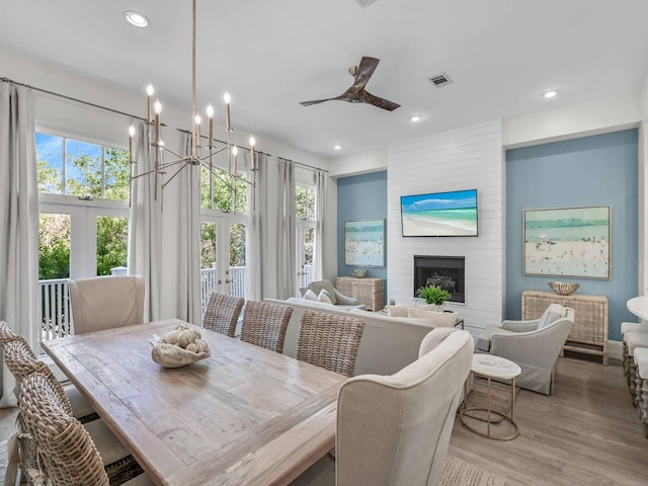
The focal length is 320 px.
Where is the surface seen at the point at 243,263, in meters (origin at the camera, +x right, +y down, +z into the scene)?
(-1.28, 0.33, 5.11)

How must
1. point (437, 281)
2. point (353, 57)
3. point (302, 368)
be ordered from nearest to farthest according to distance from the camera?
1. point (302, 368)
2. point (353, 57)
3. point (437, 281)

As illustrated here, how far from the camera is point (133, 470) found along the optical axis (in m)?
1.42

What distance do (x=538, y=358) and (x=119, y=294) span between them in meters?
3.96

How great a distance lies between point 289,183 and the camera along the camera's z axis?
5.60 meters

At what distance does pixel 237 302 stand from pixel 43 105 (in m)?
2.78

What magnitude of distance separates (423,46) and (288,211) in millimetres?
3332

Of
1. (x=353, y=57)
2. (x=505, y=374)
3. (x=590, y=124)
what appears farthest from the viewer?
(x=590, y=124)

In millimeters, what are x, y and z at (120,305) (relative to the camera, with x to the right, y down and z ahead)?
(-1819, 558, 2879)

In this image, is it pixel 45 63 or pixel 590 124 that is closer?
pixel 45 63

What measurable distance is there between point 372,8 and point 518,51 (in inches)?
60.4

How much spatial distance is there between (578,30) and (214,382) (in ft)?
12.4

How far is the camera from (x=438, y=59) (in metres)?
3.07

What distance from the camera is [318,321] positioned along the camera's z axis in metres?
2.03

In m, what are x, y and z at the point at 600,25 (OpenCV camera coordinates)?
(2.25, -1.76, 2.61)

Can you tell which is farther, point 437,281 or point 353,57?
point 437,281

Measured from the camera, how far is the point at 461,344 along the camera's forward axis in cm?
102

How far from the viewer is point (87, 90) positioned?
134 inches

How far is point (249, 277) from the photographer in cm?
500

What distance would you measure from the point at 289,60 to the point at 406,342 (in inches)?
109

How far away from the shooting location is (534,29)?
8.70 feet

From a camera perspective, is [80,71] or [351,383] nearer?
[351,383]

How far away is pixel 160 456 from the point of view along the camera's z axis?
105 centimetres
